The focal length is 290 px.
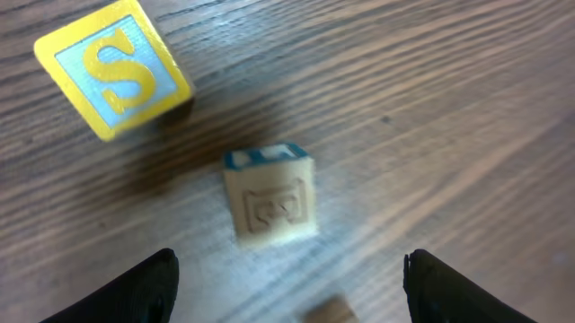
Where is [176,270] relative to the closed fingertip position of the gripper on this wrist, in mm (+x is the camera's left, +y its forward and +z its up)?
(36, 1, -2)

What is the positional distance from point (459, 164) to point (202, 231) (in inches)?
5.20

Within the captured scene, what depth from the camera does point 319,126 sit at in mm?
128

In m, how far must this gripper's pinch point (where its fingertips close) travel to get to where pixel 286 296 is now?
0.06

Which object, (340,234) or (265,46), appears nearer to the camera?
(265,46)

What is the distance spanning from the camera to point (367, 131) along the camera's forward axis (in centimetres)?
13.4

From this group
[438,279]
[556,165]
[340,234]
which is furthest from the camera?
[556,165]

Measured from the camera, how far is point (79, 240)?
115 mm

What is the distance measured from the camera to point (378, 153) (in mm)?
139

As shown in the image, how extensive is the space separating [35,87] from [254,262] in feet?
0.36

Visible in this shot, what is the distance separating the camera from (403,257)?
0.515ft

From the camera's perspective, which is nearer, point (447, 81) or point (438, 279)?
point (438, 279)

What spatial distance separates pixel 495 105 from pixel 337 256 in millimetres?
112

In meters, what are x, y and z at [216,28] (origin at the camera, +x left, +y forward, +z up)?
(0.027, 0.110, 0.051)

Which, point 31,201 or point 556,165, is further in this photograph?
point 556,165

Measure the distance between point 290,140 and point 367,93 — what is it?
4.0cm

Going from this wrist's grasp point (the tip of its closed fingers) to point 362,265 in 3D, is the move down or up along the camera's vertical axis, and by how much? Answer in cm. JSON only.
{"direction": "down", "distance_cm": 2.0}

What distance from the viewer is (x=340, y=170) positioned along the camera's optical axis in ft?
0.45

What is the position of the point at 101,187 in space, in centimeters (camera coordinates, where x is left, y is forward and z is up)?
(7.3, 11.3, -1.0)

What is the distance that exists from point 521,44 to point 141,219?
7.70 inches

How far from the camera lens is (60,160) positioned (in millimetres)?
107

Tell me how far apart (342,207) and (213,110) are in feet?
0.24

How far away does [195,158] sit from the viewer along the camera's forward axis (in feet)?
0.39

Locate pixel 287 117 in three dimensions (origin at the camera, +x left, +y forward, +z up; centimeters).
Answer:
(0.1, 12.4, 1.9)

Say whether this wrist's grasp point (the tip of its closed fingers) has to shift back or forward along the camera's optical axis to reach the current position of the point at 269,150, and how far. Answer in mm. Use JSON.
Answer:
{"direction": "forward", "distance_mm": 22}

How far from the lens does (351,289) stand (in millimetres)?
153

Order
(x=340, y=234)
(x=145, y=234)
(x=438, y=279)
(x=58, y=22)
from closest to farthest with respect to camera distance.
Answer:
(x=438, y=279) → (x=58, y=22) → (x=145, y=234) → (x=340, y=234)
